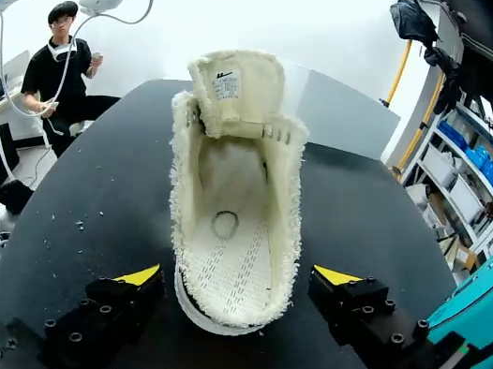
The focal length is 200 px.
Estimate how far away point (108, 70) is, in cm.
97.8
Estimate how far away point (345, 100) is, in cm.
30.1
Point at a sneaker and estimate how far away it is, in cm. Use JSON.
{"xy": [233, 194], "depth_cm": 19.5}
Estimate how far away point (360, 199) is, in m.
0.263
